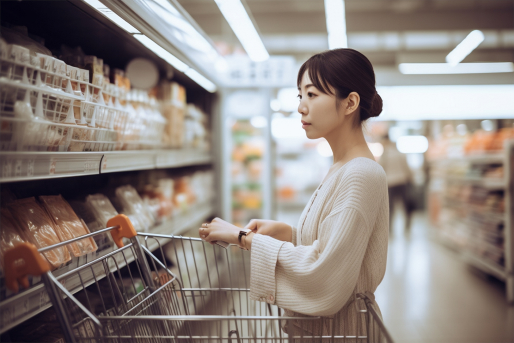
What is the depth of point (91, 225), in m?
1.789
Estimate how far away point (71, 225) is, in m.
1.548
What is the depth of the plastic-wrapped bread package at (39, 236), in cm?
137.3
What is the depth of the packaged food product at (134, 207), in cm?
226.4
